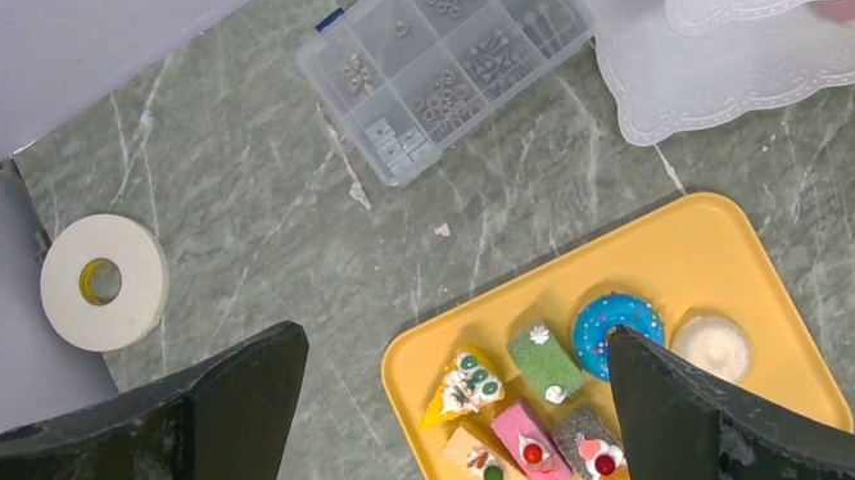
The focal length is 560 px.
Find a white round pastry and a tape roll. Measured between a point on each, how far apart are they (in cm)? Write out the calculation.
White round pastry: pixel (710, 344), depth ≈ 39.6 cm
Tape roll: pixel (98, 321), depth ≈ 48.4 cm
Gap across the image ≈ 50.2 cm
Depth gap = 48.4 - 39.6 = 8.8 cm
Total distance = √(gap across the image² + depth gap²) = √(50.2² + 8.8²) = 51.0 cm
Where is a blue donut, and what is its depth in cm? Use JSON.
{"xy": [615, 309], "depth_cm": 40.6}
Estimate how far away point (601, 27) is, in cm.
43.3
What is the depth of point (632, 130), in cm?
42.0
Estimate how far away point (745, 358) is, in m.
0.397
